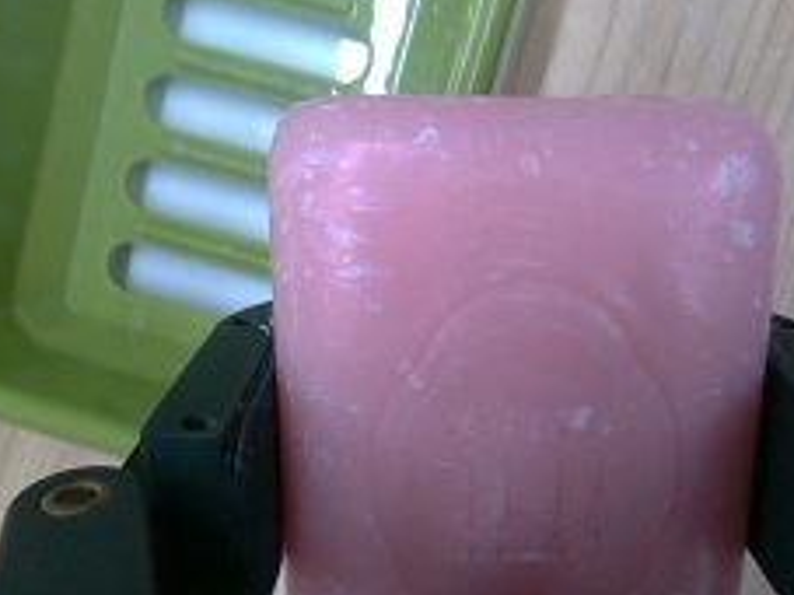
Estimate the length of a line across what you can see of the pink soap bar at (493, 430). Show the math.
Real span ≈ 4.5 cm
Endpoints: (285, 430), (753, 430)
Span in pixels = 753 - 285 = 468 px
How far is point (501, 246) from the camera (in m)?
0.066
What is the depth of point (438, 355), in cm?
6.8
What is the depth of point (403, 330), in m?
0.068
